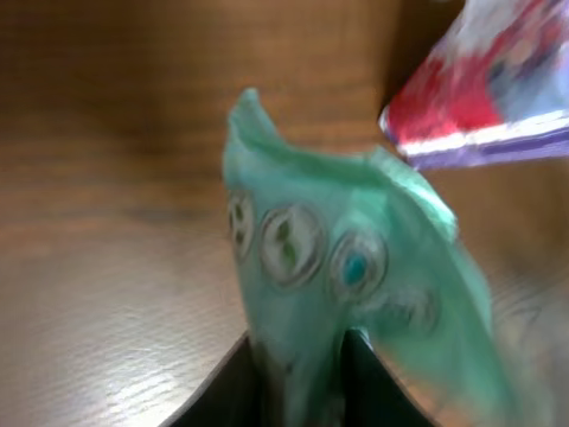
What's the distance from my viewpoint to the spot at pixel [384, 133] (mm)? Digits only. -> 271
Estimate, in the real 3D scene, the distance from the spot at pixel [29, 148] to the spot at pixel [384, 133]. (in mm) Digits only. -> 211
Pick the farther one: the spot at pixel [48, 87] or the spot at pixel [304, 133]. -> spot at pixel [304, 133]
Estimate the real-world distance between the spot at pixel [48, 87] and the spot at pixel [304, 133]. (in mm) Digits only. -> 136
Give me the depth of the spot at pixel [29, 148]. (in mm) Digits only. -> 175
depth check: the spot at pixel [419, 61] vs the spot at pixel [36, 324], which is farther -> spot at pixel [419, 61]
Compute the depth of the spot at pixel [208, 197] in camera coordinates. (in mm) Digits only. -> 214
